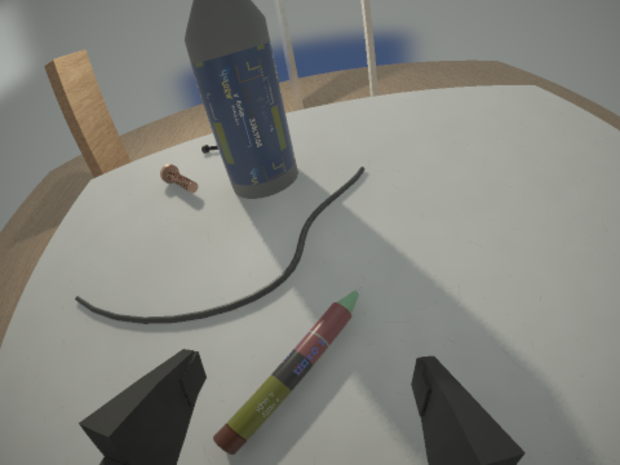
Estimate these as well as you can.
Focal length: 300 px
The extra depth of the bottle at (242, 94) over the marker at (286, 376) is seven centimetres.
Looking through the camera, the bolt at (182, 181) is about twenty-nine centimetres away.
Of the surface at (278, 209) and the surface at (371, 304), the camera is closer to the surface at (371, 304).
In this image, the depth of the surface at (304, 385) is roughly thirteen centimetres.
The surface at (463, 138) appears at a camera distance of twenty-nine centimetres.
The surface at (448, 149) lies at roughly twenty-eight centimetres from the camera.
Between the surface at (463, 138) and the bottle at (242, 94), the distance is twenty-four centimetres.
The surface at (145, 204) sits thirty centimetres from the camera.
